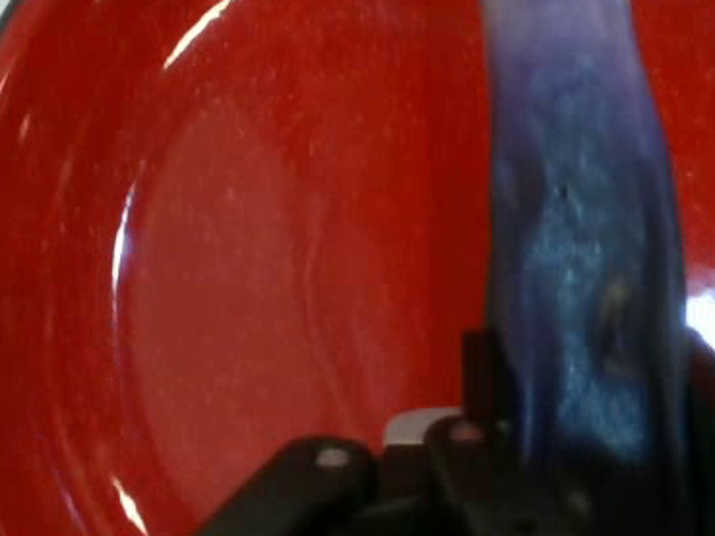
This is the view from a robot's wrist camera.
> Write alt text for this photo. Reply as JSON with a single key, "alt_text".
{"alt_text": "Blurry close-up of a blue-purple object in front of a shiny red plate, with dark gripper parts along the bottom edge."}
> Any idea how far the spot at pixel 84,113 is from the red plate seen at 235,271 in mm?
51 millimetres
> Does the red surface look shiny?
Yes, bright reflections show on it.
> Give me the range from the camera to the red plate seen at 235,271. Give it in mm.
275 millimetres
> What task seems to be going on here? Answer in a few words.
Possibly handling a blue-purple object over a plate.
